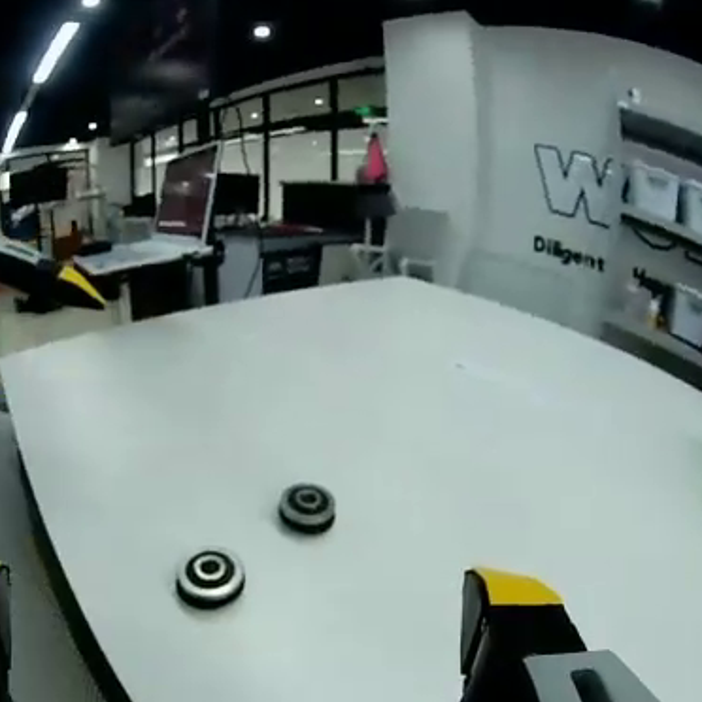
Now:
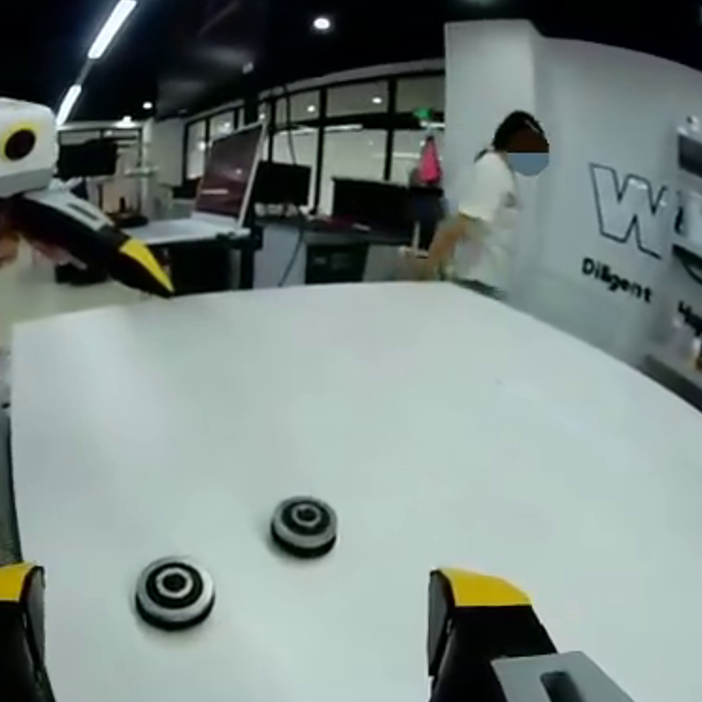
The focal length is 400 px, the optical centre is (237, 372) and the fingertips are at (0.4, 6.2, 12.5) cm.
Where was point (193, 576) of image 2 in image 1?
[225, 561]
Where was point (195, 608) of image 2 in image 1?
[228, 588]
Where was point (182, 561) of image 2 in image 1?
[213, 549]
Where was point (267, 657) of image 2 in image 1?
[294, 621]
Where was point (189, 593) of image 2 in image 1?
[223, 575]
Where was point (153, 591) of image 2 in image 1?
[193, 576]
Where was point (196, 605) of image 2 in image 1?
[230, 585]
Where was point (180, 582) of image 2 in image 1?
[214, 566]
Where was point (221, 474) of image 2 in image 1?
[226, 472]
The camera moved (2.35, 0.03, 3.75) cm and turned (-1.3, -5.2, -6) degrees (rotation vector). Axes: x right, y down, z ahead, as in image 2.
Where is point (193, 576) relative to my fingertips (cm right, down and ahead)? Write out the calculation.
Same point in image 1: (225, 561)
Lens distortion: noticeable, but triangulation still works here
Corrected for the turn = (225, 561) rotated by (1.3, 5.2, 6) degrees = (242, 550)
Disparity in x = 242 - 193 = 49 px
Pixels from centre = 242 - 237 = 5 px
Depth = (focal length * move right - pixels from centre * move ahead) / disparity = (400 * 2.35 - 5 * 3.75) / 49 = (940 - 18.75) / 49 = 921.25 / 49 = 18.8 cm
Right of the camera ~ -2.3 cm
Down from the camera ~ 10.6 cm
From the fingertips = (right, down, depth) - fingertips = (-2.3, 10.6, 18.8) - (0.4, 6.2, 12.5) = (-2.7, 4.4, 6.3) cm
Between the fingers? no
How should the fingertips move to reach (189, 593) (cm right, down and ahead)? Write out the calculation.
Same point in image 1: (223, 575)
Lens distortion: noticeable, but triangulation still works here
Corrected for the turn = (223, 575) rotated by (1.3, 5.2, 6) degrees = (239, 563)
Disparity in x = 239 - 189 = 50 px
Pixels from centre = 239 - 237 = 2 px
Depth = (focal length * move right - pixels from centre * move ahead) / disparity = (400 * 2.35 - 2 * 3.75) / 50 = (940 - 7.5) / 50 = 932.5 / 50 = 18.6 cm
Right of the camera ~ -2.5 cm
Down from the camera ~ 11.6 cm
From the fingertips = (right, down, depth) - fingertips = (-2.5, 11.6, 18.6) - (0.4, 6.2, 12.5) = (-2.9, 5.4, 6.1) cm
Between the fingers? no
